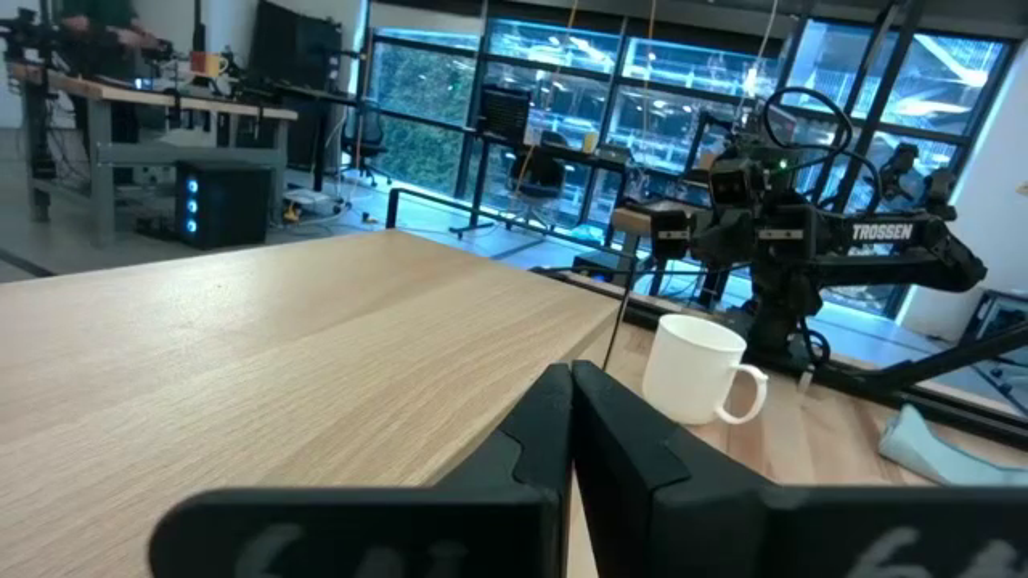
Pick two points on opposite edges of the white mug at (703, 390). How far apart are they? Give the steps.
Physical size ≈ 10.4 cm
Edges: (695, 425), (720, 327)
Size in pixels = √((720 − 695)² + (425 − 327)²) = 101 px
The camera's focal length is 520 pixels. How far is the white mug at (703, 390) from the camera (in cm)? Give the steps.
Depth = focal length × physical size / size in pixels = 520 × 10.4 / 101 = 53.5 cm
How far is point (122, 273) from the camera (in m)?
0.24
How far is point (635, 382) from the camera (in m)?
0.60
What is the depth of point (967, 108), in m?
3.88
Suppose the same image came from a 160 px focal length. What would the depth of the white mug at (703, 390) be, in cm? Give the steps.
Depth = focal length × physical size / size in pixels = 160 × 10.4 / 101 = 16.5 cm
